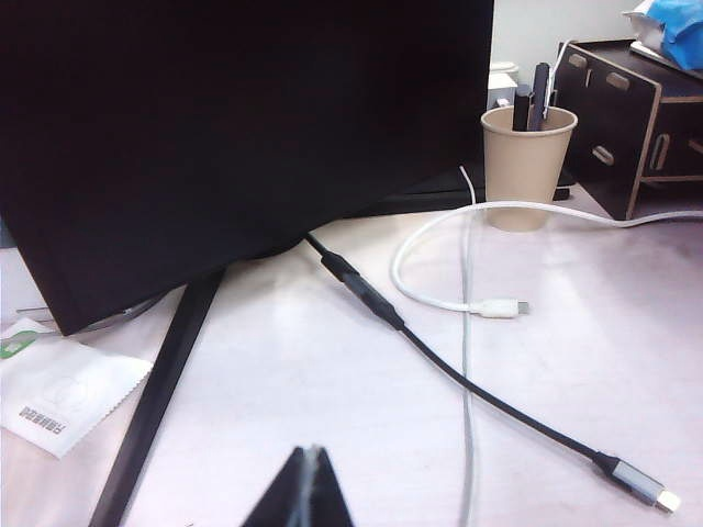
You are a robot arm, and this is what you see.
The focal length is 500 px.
1. Are the camera and the surface at column 565, row 414 separated by more than 60 centimetres? Answer yes or no.
no
2. Find the distance between the surface at column 417, row 216 and the camera.
48.5 centimetres
3. What distance separates the surface at column 529, row 399 from the camera?
28.5 centimetres
